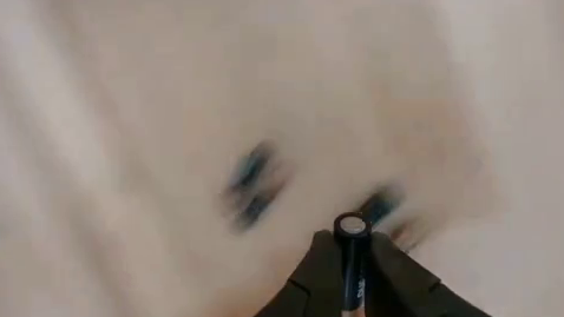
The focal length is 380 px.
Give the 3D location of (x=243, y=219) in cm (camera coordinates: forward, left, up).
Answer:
(22.3, 2.2, -3.6)

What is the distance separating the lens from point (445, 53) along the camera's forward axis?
0.184 meters

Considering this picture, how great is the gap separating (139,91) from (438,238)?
183 millimetres

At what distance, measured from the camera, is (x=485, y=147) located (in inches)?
7.42

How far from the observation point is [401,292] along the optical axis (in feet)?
0.220

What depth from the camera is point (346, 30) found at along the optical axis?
192mm

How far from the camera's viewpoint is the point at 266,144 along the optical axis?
0.212 metres

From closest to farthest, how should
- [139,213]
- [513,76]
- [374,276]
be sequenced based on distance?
[374,276]
[513,76]
[139,213]

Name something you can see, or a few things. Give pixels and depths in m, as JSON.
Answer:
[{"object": "batteries", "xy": [253, 167], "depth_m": 0.216}]

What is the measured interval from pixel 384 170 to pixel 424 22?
0.075 metres

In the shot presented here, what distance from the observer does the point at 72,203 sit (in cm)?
24.3

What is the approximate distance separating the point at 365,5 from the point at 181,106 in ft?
0.359

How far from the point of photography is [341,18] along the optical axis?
0.627ft

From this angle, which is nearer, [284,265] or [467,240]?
[467,240]

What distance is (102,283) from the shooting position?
0.826 ft

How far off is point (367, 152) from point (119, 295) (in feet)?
0.597

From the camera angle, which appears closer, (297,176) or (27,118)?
(297,176)

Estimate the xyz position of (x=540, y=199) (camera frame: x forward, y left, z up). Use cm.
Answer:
(18.7, -13.5, -2.1)
